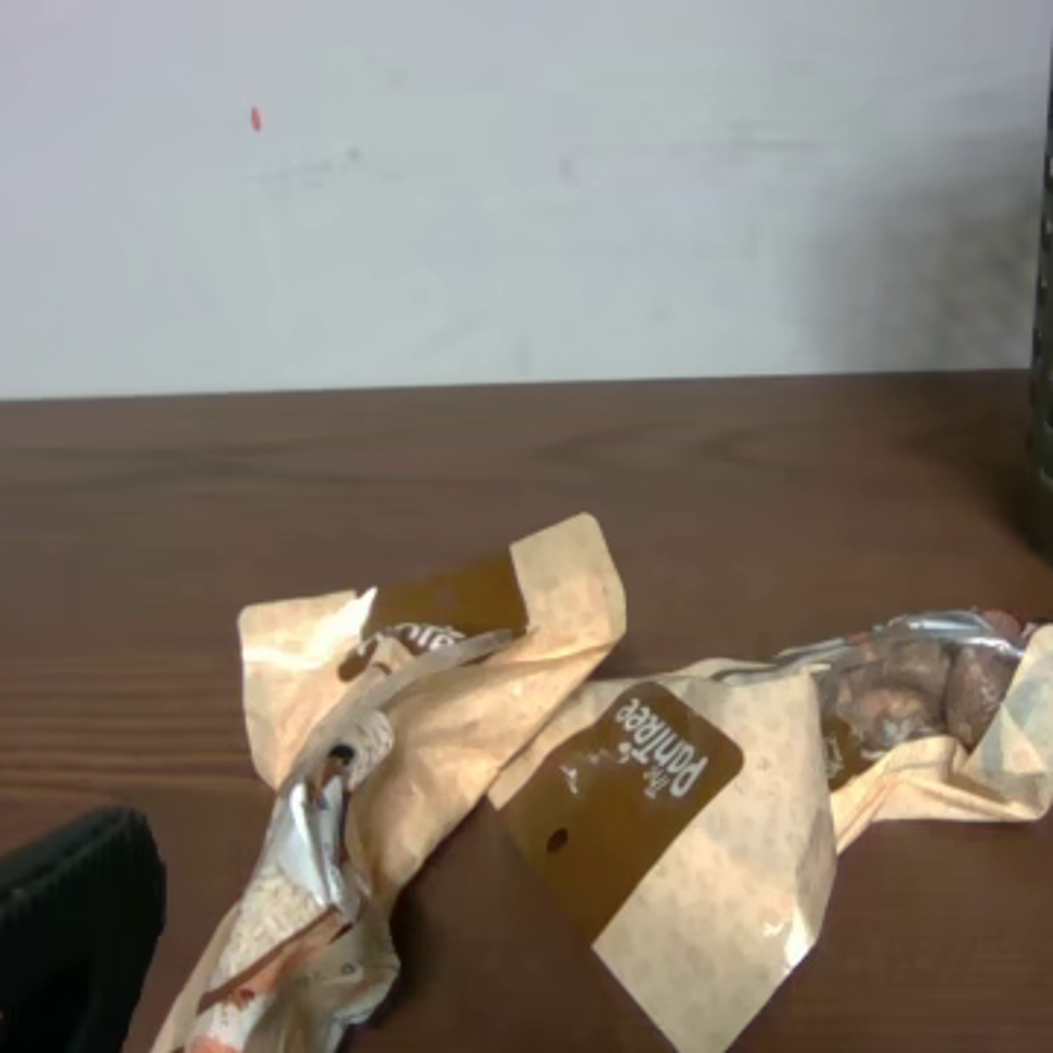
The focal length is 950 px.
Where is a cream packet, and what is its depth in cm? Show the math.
Location: (665, 799)
Endpoints: (580, 930), (817, 730)
Span in pixels = √((817 - 580)² + (930 - 730)²) = 310 px
Physical span ≈ 8.6 cm
Distance from the camera = focal length · physical span / span in pixels = 950 · 8.6 / 310 = 26.4 cm
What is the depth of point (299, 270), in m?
0.589
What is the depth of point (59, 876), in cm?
7.9
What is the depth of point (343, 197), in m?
0.566
